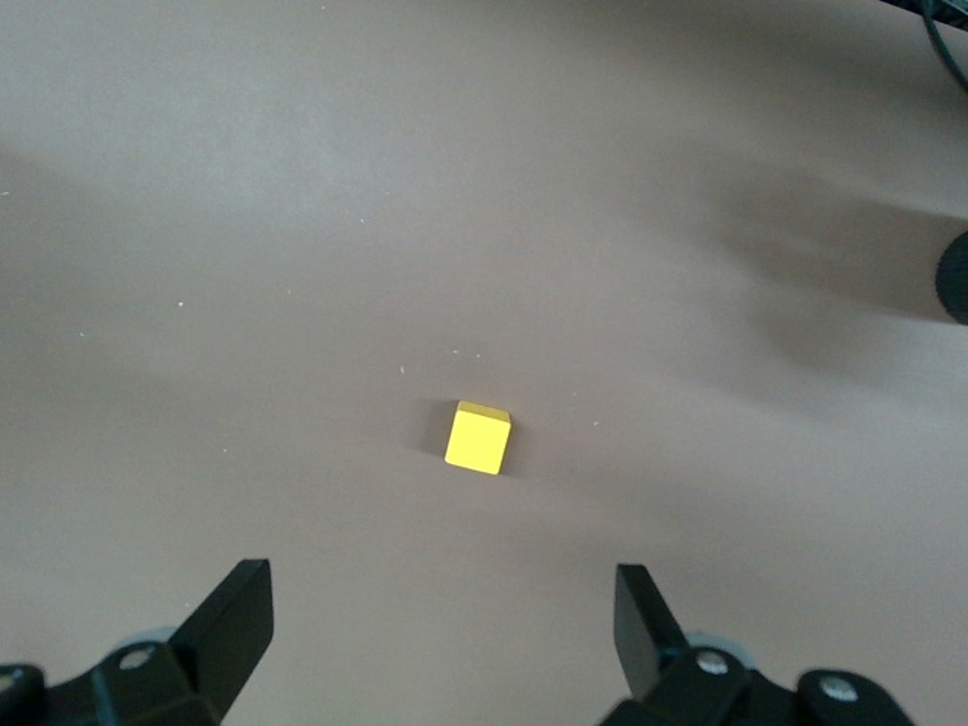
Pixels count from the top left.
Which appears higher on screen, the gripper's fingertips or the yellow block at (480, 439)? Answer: The yellow block at (480, 439).
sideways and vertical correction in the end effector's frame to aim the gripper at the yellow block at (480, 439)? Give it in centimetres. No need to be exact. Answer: 1 cm right, 5 cm down.
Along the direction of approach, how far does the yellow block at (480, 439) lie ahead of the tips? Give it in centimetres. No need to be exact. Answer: 36 cm forward.
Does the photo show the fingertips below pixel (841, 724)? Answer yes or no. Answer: No.
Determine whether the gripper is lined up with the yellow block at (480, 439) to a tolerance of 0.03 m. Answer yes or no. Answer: no
